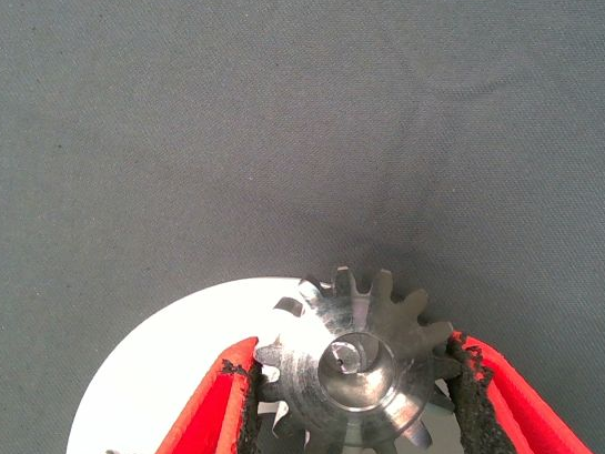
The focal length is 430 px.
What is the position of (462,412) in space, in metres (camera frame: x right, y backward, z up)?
(0.032, -0.083, -0.037)

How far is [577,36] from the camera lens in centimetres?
14.1

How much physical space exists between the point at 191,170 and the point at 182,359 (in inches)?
2.42

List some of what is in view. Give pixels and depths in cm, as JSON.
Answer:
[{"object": "smaller gear", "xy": [355, 381], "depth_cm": 8.0}]

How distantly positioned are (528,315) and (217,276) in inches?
4.22

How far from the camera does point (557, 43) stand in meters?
0.141

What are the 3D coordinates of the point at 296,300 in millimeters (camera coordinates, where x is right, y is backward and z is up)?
(-1, -89, -15)

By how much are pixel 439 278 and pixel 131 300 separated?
0.103 meters

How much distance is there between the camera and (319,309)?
8.4 centimetres

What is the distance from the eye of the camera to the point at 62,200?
0.468ft

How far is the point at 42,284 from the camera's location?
14.4cm

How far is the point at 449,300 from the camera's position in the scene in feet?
0.466

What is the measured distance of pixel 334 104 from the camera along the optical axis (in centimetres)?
14.3

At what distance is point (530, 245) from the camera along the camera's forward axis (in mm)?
143

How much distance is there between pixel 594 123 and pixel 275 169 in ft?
0.358
